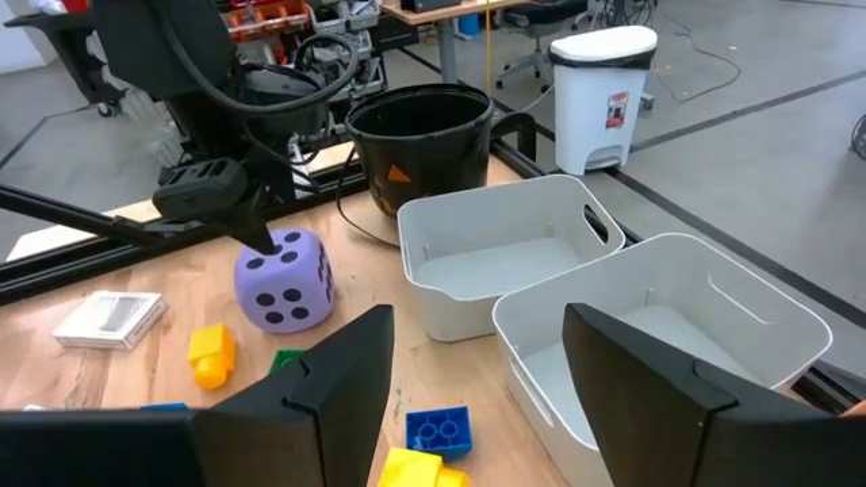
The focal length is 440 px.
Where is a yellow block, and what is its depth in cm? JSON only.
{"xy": [209, 356], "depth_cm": 39.6}
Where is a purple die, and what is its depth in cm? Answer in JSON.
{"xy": [284, 279], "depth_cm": 40.2}
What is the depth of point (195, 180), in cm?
27.9
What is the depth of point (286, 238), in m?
0.444
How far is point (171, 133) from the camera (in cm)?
242.5
